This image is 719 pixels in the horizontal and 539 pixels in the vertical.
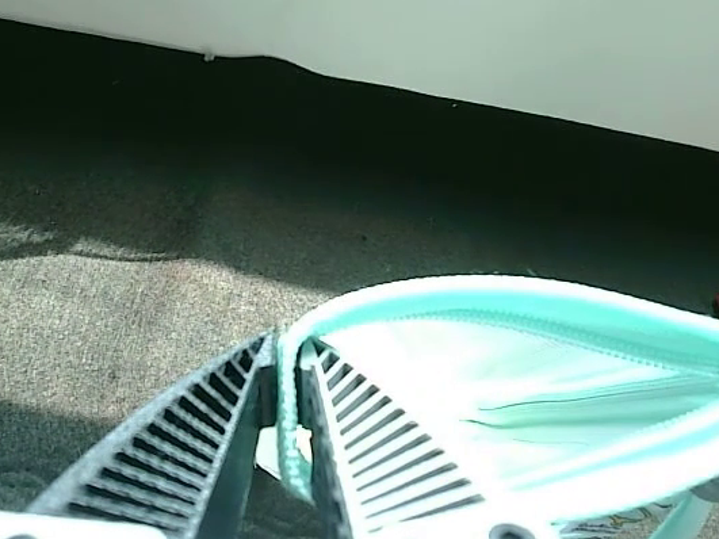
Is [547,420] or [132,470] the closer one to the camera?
[132,470]

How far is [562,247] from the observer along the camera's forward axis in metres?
0.364

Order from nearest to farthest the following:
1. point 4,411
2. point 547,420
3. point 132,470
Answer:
point 132,470 → point 547,420 → point 4,411

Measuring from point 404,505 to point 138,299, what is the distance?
268mm

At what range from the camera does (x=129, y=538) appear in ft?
0.229

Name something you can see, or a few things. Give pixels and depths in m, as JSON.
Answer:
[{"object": "white wall", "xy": [448, 16], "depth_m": 0.353}]

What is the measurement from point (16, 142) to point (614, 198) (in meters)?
0.357

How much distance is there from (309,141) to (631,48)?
190 millimetres

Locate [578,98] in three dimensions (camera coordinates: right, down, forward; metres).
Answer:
(0.131, -0.102, 0.372)

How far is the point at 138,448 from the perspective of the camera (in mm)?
96

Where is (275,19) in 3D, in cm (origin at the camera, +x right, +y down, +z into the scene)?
(-5.1, -15.0, 36.7)

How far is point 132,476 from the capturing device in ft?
0.290

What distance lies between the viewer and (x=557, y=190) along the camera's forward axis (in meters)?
0.375

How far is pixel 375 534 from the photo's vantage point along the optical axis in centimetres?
7.9

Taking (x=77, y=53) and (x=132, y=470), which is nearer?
(x=132, y=470)

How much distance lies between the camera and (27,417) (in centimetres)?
29.3

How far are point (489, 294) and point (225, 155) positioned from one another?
0.805ft

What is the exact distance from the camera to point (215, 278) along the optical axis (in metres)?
0.335
